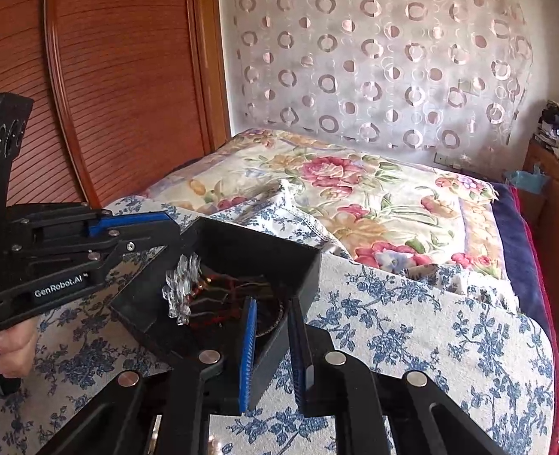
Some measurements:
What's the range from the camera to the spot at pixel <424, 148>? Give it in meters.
1.690
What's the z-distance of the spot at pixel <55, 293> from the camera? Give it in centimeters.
8.0
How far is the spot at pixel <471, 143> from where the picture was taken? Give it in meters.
1.453
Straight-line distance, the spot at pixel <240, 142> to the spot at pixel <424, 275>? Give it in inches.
42.0
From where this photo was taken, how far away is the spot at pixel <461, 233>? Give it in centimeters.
72.8
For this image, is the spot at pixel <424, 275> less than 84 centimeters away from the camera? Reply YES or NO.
YES
